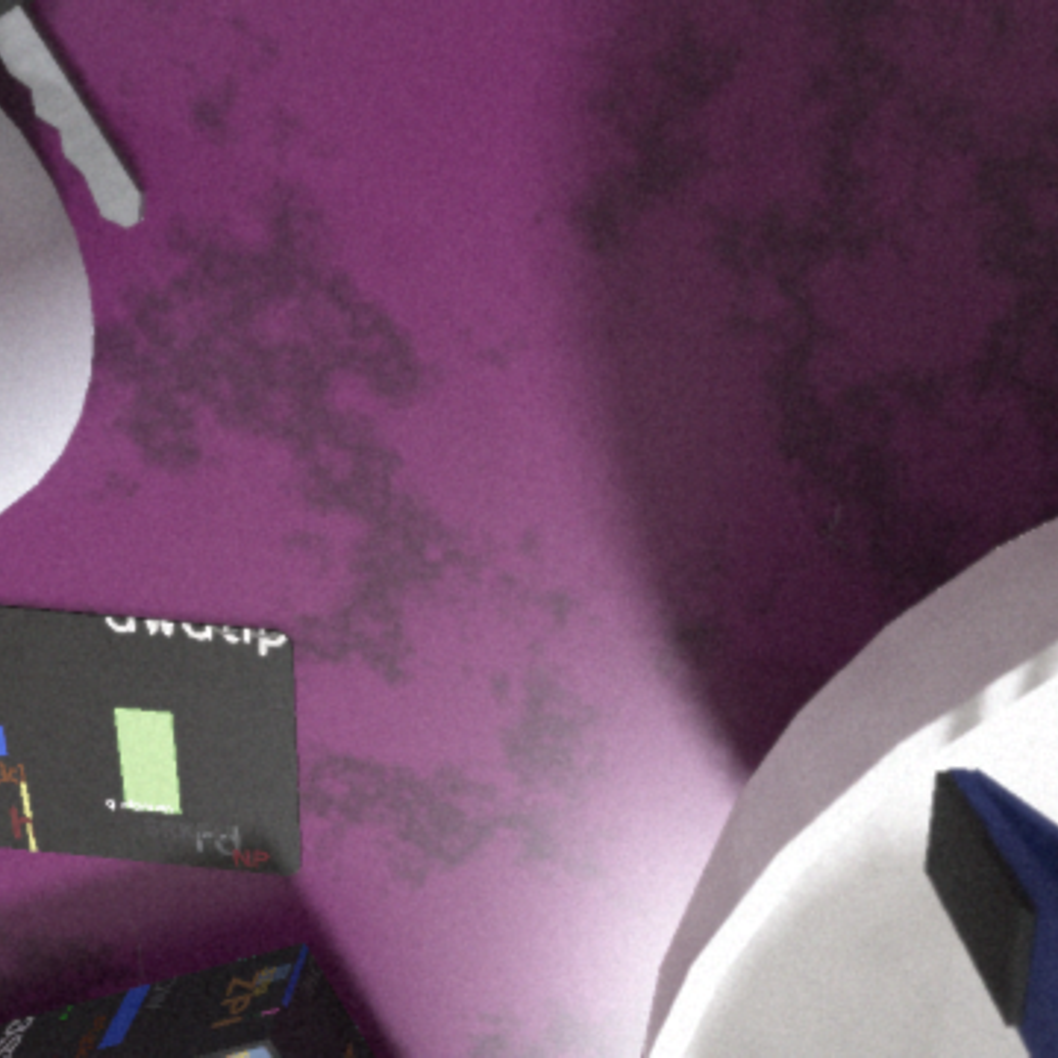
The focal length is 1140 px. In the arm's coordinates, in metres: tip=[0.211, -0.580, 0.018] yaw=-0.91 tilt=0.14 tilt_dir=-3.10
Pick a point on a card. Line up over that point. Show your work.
Card: pixel (80, 730)
Spot straight below the gripper: (533, 505)
Error right in the picture ~ -0.084 m
Error up in the picture ~ -0.046 m
Picture right, in the arm's axes = (cos(yaw), sin(yaw)) = (cos(-0.91), sin(-0.91)) = (0.614, -0.790)
Picture up, in the arm's axes = (-sin(yaw), cos(yaw)) = (0.790, 0.614)
Move = error right * picture right + error up * picture up = -0.084 * (0.614, -0.790) + (-0.046) * (0.790, 0.614) = (-0.088, 0.038) m
Goal = tip + move = (0.211, -0.580) + (-0.088, 0.038) = (0.123, -0.542) m
Length of the move = sqrt((-0.088)**2 + 0.038**2) = 0.096 m
Lined up to begin with (within 0.02 m)? 0.096 >= 0.02, so no
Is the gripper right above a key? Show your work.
Key: pixel (48, 89)
Spot straight below the gripper: (533, 505)
Error right in the picture ~ -0.066 m
Error up in the picture ~ 0.063 m
Picture right, in the arm's axes = (cos(yaw), sin(yaw)) = (cos(-0.91), sin(-0.91)) = (0.614, -0.790)
Picture up, in the arm's axes = (-sin(yaw), cos(yaw)) = (0.790, 0.614)
Move = error right * picture right + error up * picture up = -0.066 * (0.614, -0.790) + 0.063 * (0.790, 0.614) = (0.009, 0.091) m
Goal = tip + move = (0.211, -0.580) + (0.009, 0.091) = (0.220, -0.489) m
Length of the move = sqrt(0.009**2 + 0.091**2) = 0.091 m
Lined up (within 0.02 m)? 0.091 >= 0.02, so no
